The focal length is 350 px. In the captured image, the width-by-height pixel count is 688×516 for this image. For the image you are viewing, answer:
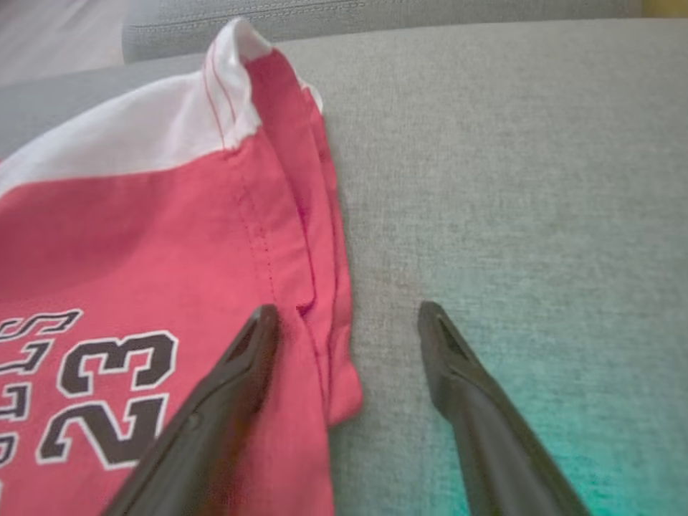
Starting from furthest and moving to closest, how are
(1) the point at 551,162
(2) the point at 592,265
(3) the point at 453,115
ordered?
(3) the point at 453,115, (1) the point at 551,162, (2) the point at 592,265

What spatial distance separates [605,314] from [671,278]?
0.078ft

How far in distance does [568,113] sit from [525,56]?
0.048m

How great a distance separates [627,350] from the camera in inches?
3.31

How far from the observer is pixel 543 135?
0.134 meters

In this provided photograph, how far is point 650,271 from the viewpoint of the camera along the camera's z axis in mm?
96

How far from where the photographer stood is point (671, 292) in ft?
0.300

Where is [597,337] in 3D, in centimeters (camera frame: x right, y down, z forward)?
(6.4, 2.0, 8.7)

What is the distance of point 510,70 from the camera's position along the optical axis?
0.538 ft

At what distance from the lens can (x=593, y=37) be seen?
175 millimetres

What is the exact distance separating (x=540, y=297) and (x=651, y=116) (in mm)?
98

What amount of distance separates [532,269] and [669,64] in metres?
0.136

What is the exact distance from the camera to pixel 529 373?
0.273 feet

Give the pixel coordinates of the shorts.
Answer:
[62, 236]

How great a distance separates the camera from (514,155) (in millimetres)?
129

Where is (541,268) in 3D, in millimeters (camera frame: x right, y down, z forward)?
(56, 3, 100)

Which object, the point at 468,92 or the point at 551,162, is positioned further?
the point at 468,92

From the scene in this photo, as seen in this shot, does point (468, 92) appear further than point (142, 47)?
No
